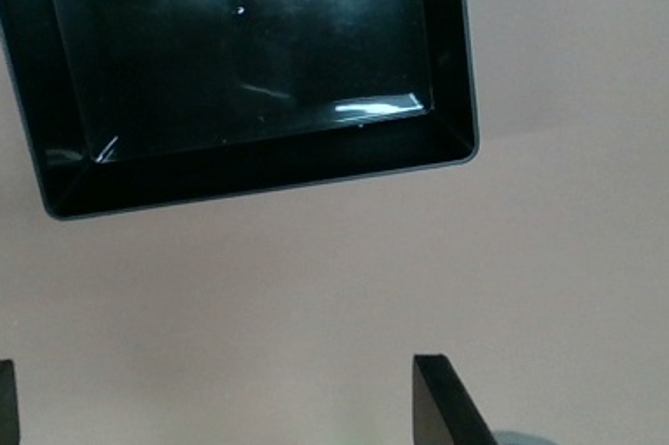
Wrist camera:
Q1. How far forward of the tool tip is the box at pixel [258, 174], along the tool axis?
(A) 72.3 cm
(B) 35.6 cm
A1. (B) 35.6 cm

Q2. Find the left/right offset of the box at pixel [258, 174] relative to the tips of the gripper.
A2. 1.3 cm to the right.

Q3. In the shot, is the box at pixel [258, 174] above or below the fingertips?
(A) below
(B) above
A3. (B) above

